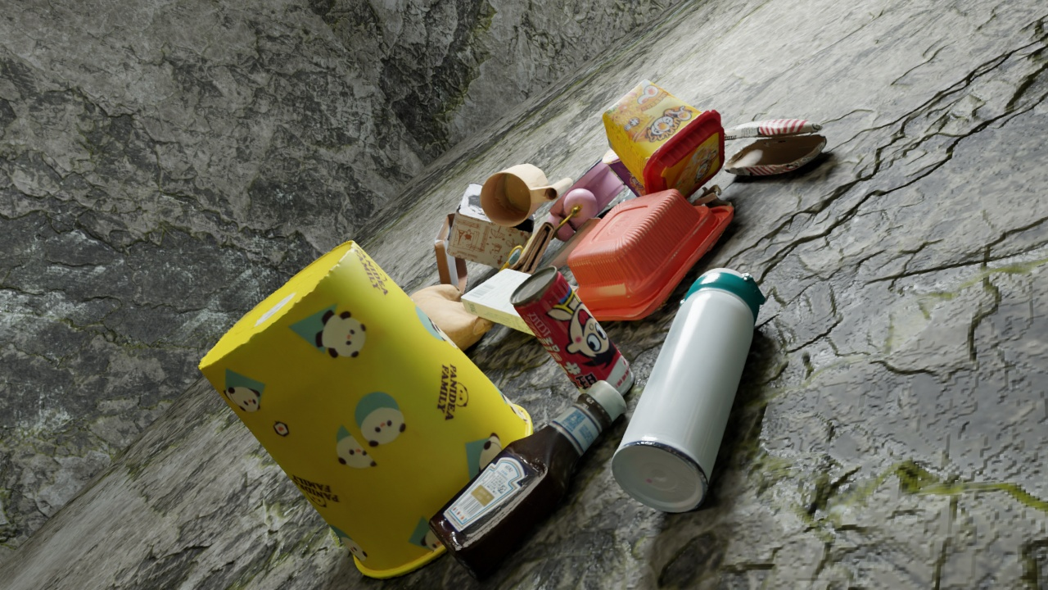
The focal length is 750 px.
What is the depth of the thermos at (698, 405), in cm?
58.7
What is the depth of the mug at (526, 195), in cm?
116.7
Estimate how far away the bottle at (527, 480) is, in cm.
64.4
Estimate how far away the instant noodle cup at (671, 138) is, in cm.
92.1
